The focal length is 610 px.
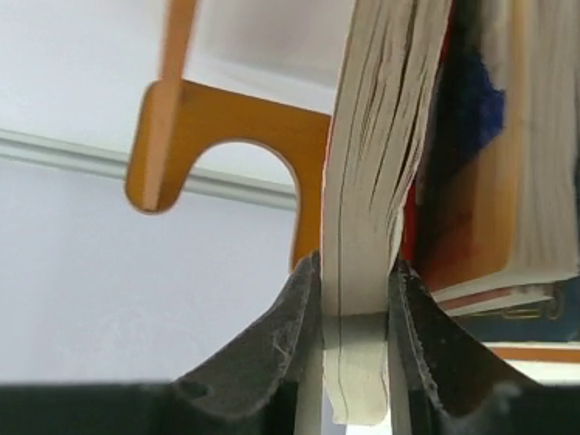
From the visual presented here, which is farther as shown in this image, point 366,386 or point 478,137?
point 478,137

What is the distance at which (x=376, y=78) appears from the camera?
0.128 meters

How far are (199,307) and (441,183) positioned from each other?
2.250ft

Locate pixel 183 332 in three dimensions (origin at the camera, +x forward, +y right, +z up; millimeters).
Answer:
(825, -136, -149)

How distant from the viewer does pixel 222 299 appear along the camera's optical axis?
0.843m

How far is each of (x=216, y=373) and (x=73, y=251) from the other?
77.0 centimetres

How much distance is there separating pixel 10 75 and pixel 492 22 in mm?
556

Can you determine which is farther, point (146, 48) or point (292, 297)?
point (146, 48)

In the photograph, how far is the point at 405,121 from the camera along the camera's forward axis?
0.128 metres

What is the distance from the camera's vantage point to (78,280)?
0.804m

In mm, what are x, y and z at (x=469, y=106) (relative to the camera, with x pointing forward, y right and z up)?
(169, 52, 32)

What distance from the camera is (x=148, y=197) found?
1.430ft

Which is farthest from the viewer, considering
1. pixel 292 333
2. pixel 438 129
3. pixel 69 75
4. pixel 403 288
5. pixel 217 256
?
pixel 217 256

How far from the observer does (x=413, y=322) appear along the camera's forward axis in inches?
3.95

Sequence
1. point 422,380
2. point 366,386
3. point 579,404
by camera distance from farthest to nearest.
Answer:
point 366,386
point 422,380
point 579,404

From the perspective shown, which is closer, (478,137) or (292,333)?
(292,333)

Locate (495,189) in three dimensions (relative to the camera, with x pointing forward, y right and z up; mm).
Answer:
(153, 54, 7)

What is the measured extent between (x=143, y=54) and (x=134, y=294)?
390 millimetres

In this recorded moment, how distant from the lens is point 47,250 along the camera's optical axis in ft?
2.625

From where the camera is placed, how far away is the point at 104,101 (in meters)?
0.638

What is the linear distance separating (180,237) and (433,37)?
736 mm

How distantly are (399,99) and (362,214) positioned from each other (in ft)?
0.086

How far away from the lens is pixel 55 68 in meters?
0.572
